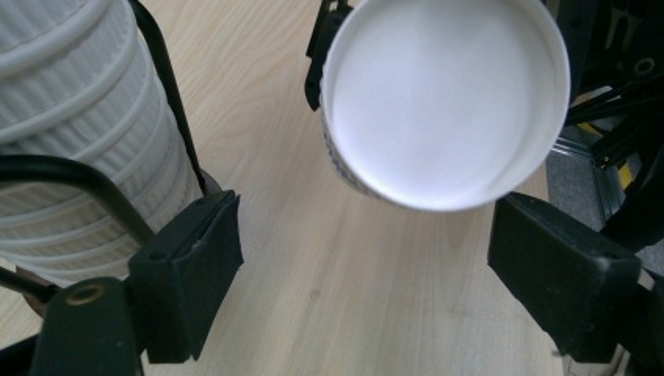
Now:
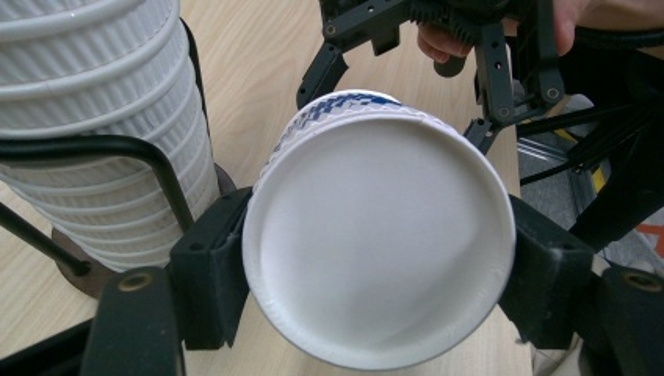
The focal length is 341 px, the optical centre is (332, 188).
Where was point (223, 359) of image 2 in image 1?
out of view
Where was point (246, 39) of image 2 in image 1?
[245, 33]
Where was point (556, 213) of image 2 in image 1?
[579, 212]
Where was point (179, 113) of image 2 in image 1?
[129, 120]
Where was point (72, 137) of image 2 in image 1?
out of view
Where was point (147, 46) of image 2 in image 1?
[57, 34]
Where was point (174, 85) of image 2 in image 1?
[116, 86]
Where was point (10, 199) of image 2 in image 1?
out of view
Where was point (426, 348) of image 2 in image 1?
out of view
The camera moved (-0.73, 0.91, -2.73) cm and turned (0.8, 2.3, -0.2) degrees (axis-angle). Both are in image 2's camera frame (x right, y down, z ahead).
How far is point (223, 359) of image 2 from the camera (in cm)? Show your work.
Same point in image 1: out of view, so can't triangulate
Estimated depth ≈ 18.4 cm
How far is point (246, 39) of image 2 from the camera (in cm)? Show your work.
Same point in image 1: (245, 33)
Lens distortion: small
Without the rotation = (245, 33) rotated by (-0.8, -2.3, 0.2) degrees = (231, 37)
Shift in x = 231 − 246 = -15 px
Pixels from centre = 231 − 332 = -101 px
Depth = (focal length × move right − pixels from centre × move ahead) / shift = (341 × (-0.73) − (-101) × (-2.73)) / (-15) = (-248.93 − 275.73) / (-15) = -524.66 / (-15) = 35.0 cm
